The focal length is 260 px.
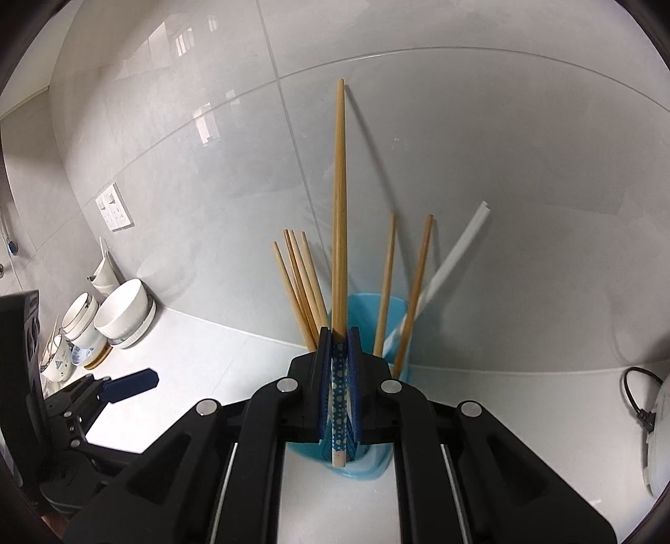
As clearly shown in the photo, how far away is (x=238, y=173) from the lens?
0.208 metres

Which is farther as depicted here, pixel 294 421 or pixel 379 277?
pixel 379 277

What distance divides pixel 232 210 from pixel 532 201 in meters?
0.263

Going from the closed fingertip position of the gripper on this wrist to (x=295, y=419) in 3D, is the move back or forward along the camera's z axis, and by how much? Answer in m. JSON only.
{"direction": "back", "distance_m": 0.062}

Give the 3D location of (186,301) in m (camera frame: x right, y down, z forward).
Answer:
(-0.296, 0.057, 0.434)

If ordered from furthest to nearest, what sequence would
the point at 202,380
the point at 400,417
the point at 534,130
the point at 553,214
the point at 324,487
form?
the point at 202,380
the point at 324,487
the point at 553,214
the point at 534,130
the point at 400,417

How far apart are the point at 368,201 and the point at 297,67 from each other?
11.4 cm

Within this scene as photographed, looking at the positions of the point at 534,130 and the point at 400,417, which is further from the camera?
the point at 534,130

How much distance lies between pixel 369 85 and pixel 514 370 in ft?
1.085

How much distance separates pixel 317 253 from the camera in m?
0.237

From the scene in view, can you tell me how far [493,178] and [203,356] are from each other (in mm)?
465

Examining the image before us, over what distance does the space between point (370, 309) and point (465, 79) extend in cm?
21.0

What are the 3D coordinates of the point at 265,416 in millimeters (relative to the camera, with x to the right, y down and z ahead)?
(-21, 41, 62)

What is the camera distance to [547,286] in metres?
0.169

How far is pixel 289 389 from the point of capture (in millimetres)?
76

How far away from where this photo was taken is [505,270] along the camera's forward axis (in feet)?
0.585

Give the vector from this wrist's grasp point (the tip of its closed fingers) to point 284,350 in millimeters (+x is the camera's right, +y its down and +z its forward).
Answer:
(-85, 80, 238)

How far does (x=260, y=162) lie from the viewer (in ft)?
0.636

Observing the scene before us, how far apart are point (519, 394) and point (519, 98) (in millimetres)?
301

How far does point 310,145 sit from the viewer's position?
0.563 feet

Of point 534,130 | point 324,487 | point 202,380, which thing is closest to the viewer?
point 534,130

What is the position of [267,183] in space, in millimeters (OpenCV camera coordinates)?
(-62, -76, 205)

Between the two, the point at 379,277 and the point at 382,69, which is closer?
the point at 382,69

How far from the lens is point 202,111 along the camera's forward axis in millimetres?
175

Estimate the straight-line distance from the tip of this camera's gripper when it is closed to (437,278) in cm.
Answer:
9.6

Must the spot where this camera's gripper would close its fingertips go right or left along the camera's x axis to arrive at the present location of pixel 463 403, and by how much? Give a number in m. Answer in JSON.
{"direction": "right", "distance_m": 0.038}

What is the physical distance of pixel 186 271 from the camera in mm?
360
